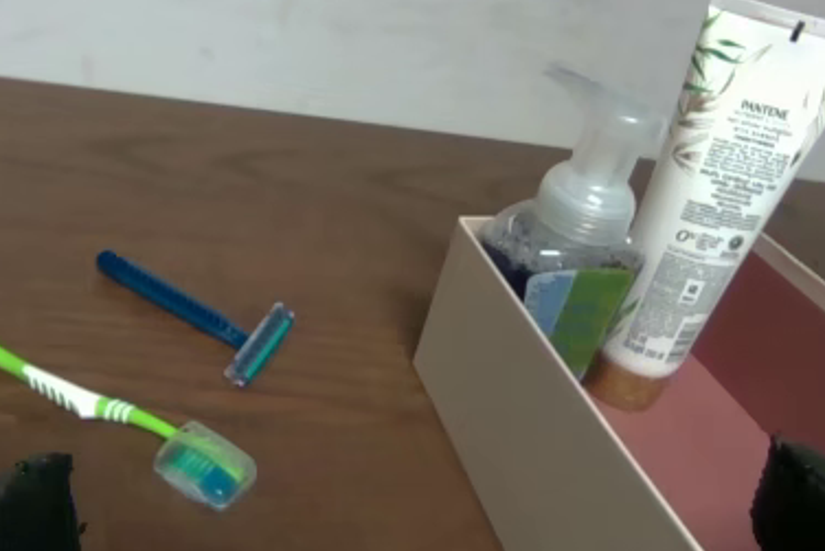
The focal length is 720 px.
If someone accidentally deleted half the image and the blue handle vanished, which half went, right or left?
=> left
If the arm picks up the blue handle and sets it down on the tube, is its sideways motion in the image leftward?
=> no
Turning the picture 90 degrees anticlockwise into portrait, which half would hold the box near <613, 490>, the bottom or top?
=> top
